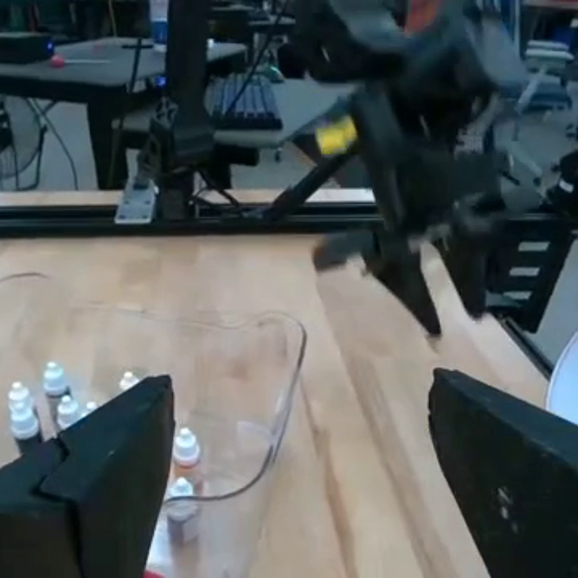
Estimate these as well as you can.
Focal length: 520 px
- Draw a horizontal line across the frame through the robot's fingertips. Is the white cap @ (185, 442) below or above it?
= below
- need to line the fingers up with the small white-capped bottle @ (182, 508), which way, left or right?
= left
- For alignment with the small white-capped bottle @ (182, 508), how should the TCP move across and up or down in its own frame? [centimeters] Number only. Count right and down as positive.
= (-5.7, +20.5)
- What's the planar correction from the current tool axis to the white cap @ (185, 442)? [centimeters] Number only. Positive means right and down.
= (-5.6, +16.9)
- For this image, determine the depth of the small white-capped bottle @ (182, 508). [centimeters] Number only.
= 35.7
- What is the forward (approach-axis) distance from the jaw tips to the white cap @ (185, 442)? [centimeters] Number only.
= 21.4
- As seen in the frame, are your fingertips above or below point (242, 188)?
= below
